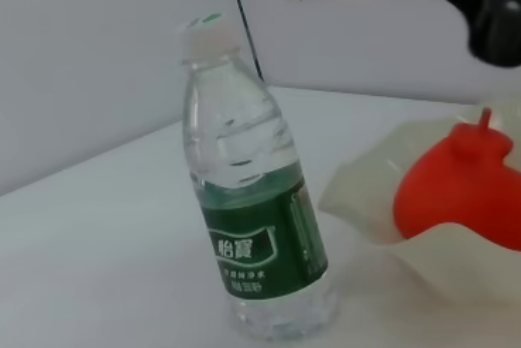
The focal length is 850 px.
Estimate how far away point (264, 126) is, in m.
0.45
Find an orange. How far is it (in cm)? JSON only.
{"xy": [472, 193], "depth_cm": 46.6}
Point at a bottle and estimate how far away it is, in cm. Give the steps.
Location: (253, 186)
Edges: (201, 20), (293, 337)
Span in pixels = √((293 - 201)² + (337 - 20)²) = 330 px
Actual span ≈ 17.8 cm
Distance = focal length · actual span / span in pixels = 850 · 17.8 / 330 = 45.8 cm
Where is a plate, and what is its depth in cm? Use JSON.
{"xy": [363, 198], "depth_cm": 51.3}
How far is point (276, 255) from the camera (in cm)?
45.0
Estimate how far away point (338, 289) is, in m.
0.51
